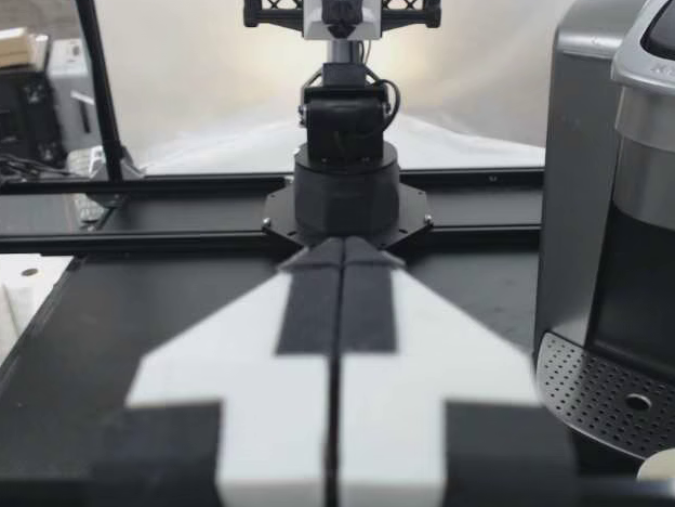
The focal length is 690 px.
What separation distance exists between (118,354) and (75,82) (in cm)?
263.5

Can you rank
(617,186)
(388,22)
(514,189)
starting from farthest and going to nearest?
1. (514,189)
2. (388,22)
3. (617,186)

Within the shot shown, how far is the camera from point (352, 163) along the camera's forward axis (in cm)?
77.0

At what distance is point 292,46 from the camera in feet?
3.40

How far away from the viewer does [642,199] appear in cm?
41.9

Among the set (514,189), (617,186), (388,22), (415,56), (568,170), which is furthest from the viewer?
(415,56)

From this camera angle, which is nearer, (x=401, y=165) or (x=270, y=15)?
(x=270, y=15)

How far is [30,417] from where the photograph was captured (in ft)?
1.86

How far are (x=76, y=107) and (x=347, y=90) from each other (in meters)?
2.60

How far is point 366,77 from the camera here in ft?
2.43

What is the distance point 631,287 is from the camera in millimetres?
546

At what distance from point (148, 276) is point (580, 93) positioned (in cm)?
49.1

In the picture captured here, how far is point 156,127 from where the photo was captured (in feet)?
3.36

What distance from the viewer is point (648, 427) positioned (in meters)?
0.50

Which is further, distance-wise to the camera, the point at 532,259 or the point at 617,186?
the point at 532,259

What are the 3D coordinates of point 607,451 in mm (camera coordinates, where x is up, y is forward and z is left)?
(-140, 485, -191)

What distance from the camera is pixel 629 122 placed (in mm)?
410

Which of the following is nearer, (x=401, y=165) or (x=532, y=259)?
(x=532, y=259)

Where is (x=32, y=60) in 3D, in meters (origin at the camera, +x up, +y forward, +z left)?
(0.810, 2.886, 1.275)

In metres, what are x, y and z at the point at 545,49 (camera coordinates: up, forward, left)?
(0.306, 1.036, -0.312)

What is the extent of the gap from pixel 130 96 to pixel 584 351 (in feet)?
2.36

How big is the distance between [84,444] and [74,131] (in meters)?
2.78

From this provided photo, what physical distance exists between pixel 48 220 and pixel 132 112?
0.677 feet
